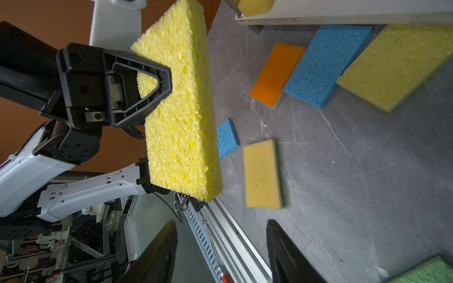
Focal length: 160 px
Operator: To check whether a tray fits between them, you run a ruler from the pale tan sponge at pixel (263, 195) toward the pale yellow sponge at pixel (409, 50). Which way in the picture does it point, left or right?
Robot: right
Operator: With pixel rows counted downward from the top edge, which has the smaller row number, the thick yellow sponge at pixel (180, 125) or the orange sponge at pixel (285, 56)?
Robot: the orange sponge
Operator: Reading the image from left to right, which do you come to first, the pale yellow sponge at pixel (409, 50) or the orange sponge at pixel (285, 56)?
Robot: the orange sponge
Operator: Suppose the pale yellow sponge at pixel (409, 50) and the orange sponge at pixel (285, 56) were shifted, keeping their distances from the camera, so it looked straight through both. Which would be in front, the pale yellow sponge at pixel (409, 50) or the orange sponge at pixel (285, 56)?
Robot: the pale yellow sponge
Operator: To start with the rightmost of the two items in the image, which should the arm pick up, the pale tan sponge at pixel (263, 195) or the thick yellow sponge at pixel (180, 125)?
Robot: the pale tan sponge
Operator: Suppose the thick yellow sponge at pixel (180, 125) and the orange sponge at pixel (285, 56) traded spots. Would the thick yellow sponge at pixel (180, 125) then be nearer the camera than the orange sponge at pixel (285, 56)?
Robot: no
